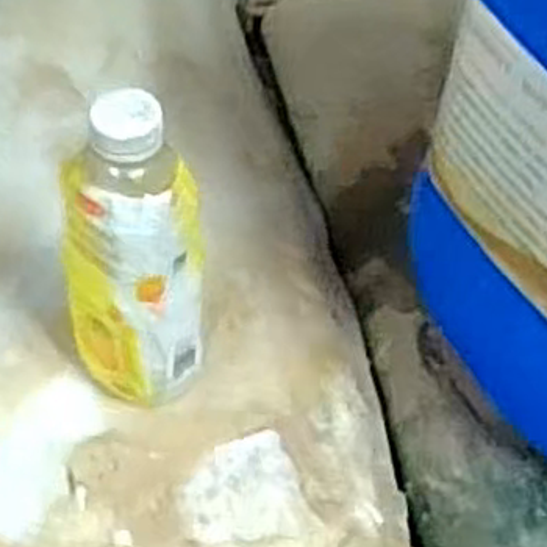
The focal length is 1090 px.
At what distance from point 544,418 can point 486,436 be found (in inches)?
2.25

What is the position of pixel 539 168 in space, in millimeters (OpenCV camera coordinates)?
(141, -56, 613)

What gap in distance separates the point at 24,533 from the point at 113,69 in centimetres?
46.2

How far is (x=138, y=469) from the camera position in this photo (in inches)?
27.30

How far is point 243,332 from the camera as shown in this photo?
769 millimetres

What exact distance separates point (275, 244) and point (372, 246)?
0.386 ft

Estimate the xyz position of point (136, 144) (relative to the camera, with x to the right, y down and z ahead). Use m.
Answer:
(-0.074, -0.070, 0.586)

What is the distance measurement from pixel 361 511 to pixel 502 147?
0.236 meters

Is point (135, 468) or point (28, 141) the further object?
point (28, 141)

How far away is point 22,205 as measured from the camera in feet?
2.798

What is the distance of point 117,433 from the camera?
711 millimetres

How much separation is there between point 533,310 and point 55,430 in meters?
0.310

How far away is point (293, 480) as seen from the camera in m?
0.697

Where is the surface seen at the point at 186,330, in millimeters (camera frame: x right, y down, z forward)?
(-55, 36, 685)

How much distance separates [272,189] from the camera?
0.868 meters

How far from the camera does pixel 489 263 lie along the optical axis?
688mm

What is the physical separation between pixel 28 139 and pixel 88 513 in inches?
14.91

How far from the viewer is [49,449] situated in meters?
0.699

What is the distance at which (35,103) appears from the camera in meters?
0.948
